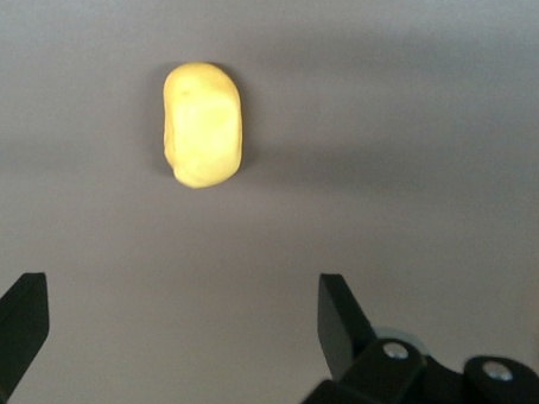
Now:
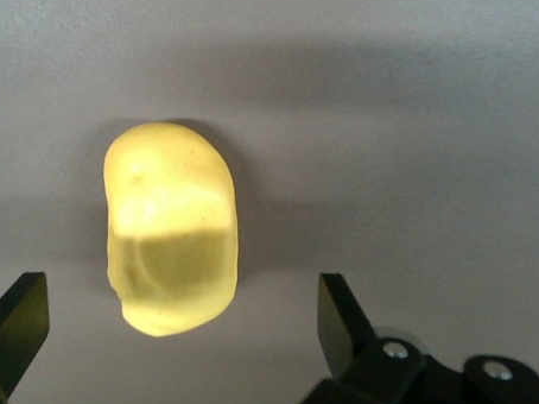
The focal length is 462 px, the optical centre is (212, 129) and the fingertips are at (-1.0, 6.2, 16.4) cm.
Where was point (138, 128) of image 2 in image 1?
[186, 65]
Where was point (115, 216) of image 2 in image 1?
[172, 114]
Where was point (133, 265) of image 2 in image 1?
[182, 142]
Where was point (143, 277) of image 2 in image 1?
[187, 149]
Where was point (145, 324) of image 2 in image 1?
[188, 178]
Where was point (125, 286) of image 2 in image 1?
[176, 155]
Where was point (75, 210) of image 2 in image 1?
[142, 119]
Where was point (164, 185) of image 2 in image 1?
[201, 95]
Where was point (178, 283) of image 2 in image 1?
[208, 153]
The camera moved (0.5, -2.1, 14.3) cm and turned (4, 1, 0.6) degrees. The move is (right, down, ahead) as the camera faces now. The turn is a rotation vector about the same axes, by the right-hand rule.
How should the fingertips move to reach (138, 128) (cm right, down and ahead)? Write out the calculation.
Match in image 1: (186, 65)
Lens distortion: small
Without the rotation = (186, 65) rotated by (-4, -1, -0.6) degrees = (178, 98)
Disparity in x = 178 - 138 = 40 px
Pixels from centre = 178 - 212 = -34 px
Depth = (focal length × move right - pixels from centre × move ahead) / disparity = (462 × 0.5 - (-34) × 14.3) / 40 = (231 - (-486.2)) / 40 = 717.2 / 40 = 17.9 cm
Right of the camera = (x - centre x) × depth / focal length = (138 - 212) × 17.9 / 462 = -2.9 cm
Down from the camera = (y - centre y) × depth / focal length = (128 - 129) × 17.9 / 462 = 0.0 cm
Offset = (right, down, depth) - fingertips = (-2.9, 0.0, 17.9) - (-1.0, 6.2, 16.4) = (-1.9, -6.2, 1.5) cm
Would closing now pinch that exact spot? no
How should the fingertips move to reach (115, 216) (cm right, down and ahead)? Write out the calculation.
Match in image 1: (172, 114)
Lens distortion: small
Without the rotation = (172, 114) rotated by (-4, -1, -0.6) degrees = (164, 147)
Disparity in y = 147 - 216 = -69 px
Pixels from centre = 147 - 129 = 18 px
Depth = (focal length × move down - pixels from centre × move ahead) / disparity = (462 × (-2.1) - 18 × 14.3) / (-69) = (-970.2 - 257.4) / (-69) = -1227.6 / (-69) = 17.8 cm
Right of the camera = (x - centre x) × depth / focal length = (115 - 212) × 17.8 / 462 = -3.7 cm
Down from the camera = (y - centre y) × depth / focal length = (216 - 129) × 17.8 / 462 = 3.4 cm
Offset = (right, down, depth) - fingertips = (-3.7, 3.4, 17.8) - (-1.0, 6.2, 16.4) = (-2.7, -2.8, 1.4) cm
Would closing now pinch that exact spot? no
